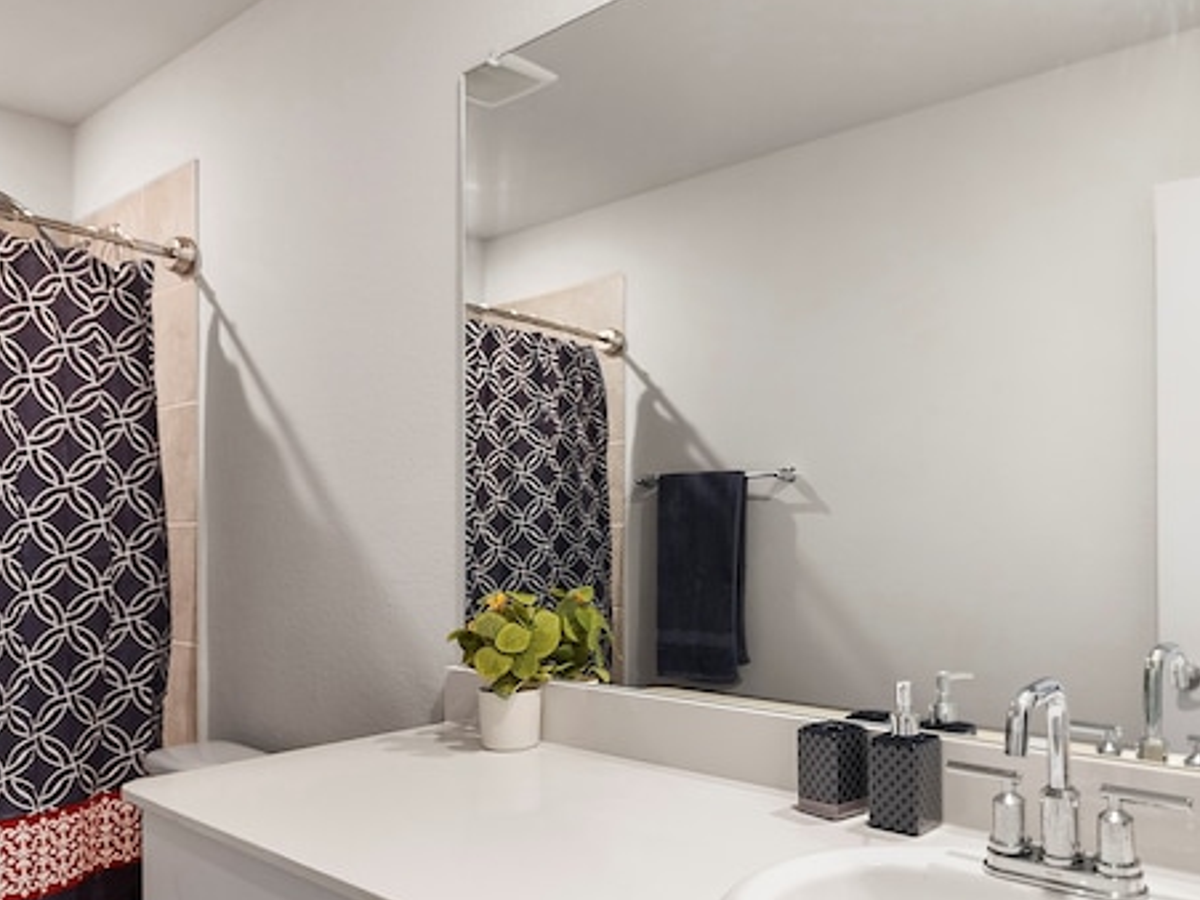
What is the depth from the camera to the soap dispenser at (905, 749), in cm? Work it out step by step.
Opposite edges: (907, 680), (905, 835)
True span parallel to the image plane ≈ 17.1 cm
Span in the image = sqrt((907 - 905)^2 + (835 - 680)^2) = 155 px
Focal length ≈ 990 px
Depth = focal length * true span / span in the image = 990 * 17.1 / 155 = 109.2 cm
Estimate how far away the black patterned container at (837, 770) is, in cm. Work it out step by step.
Opposite edges: (833, 719), (833, 821)
True span parallel to the image plane ≈ 11.8 cm
Span in the image = 821 - 719 = 102 px
Depth = focal length * true span / span in the image = 990 * 11.8 / 102 = 114.5 cm
